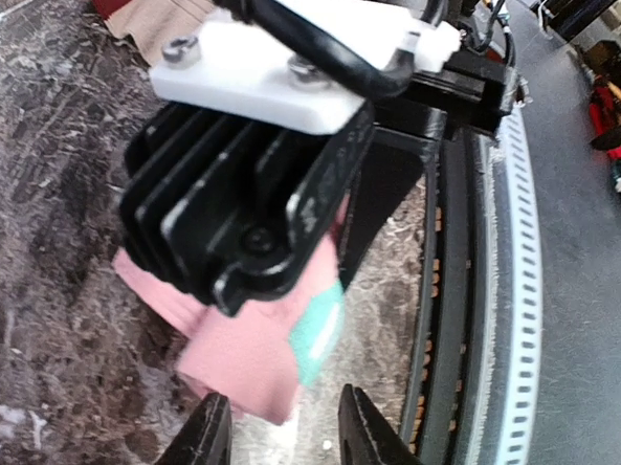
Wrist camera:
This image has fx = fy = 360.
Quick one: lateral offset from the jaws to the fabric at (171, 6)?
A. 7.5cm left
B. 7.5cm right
A. 7.5cm left
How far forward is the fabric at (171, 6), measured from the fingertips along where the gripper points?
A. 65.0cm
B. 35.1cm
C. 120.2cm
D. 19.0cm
D. 19.0cm
